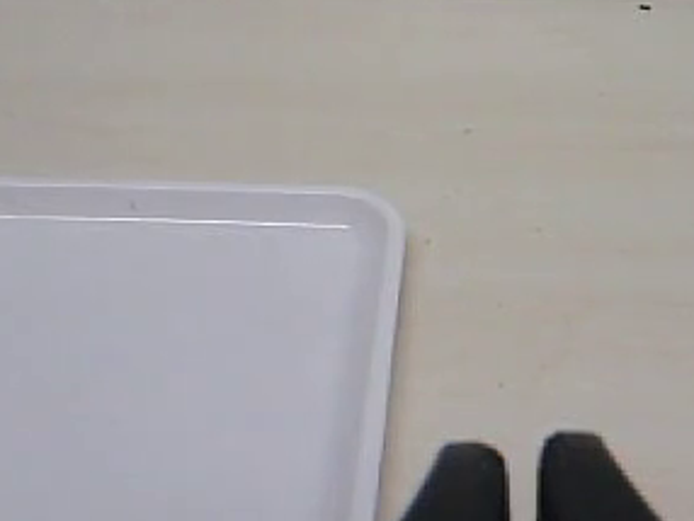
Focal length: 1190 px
what is distance between the spot at (163, 497) and the spot at (64, 386)
A. 1.5 in
B. 2.7 in
B.
Please report the distance between the lens and the spot at (605, 333).
A. 8.8 in
B. 17.0 in
B.
distance camera the spot at (396, 170)
A. 20.8 in
B. 44.2 in
A.
